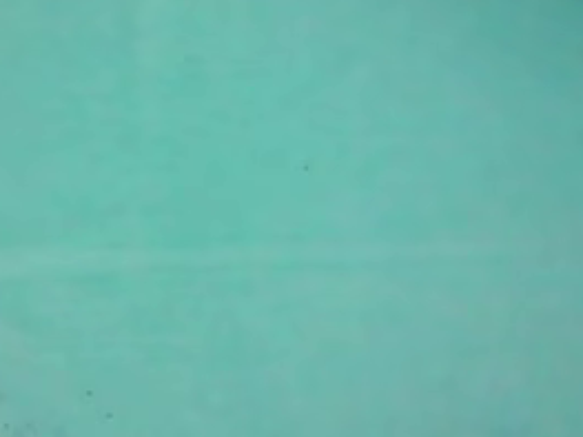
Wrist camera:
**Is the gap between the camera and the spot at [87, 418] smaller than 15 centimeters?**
No

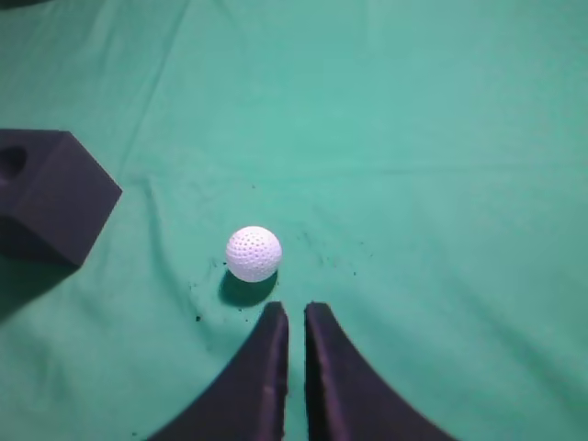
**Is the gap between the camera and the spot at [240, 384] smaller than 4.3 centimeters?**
No

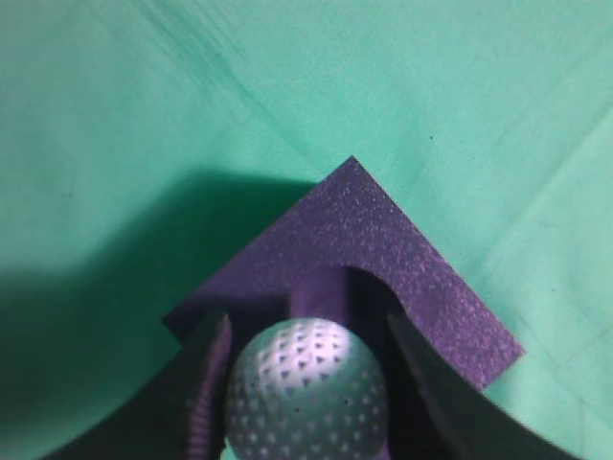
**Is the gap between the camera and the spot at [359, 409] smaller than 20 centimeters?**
Yes

